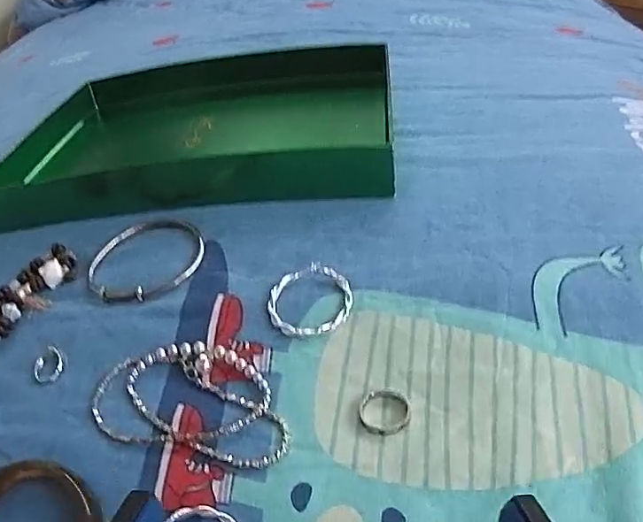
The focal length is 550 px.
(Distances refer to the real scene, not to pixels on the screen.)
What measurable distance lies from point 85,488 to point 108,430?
30 mm

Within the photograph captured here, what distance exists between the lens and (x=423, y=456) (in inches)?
7.52

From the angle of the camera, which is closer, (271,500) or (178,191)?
(271,500)

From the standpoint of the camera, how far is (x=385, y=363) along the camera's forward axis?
0.23 metres

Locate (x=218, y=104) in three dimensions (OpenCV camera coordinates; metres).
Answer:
(-0.090, -0.140, 0.465)

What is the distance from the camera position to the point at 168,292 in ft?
0.90

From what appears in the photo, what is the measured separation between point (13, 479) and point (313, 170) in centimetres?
22.4

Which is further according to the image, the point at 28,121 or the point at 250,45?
the point at 250,45

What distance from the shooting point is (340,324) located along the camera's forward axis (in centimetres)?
24.3

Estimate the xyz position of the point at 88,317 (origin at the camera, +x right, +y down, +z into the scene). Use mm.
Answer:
(-124, 26, 270)

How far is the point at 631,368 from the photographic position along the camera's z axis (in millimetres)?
205

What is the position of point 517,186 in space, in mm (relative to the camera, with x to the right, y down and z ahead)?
(119, -49, 318)

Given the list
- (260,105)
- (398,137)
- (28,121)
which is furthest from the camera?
(28,121)

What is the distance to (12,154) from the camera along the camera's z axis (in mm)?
387

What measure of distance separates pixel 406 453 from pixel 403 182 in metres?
0.18

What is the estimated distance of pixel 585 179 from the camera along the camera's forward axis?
12.54 inches

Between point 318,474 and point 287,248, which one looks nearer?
point 318,474

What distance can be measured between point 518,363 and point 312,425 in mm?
90

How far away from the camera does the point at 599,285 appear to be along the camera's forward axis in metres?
0.24

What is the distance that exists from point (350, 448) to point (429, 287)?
0.296 ft

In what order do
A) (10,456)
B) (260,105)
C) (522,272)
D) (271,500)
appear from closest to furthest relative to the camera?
1. (271,500)
2. (10,456)
3. (522,272)
4. (260,105)

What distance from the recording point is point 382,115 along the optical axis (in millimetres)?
410

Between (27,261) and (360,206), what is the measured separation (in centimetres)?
21.6
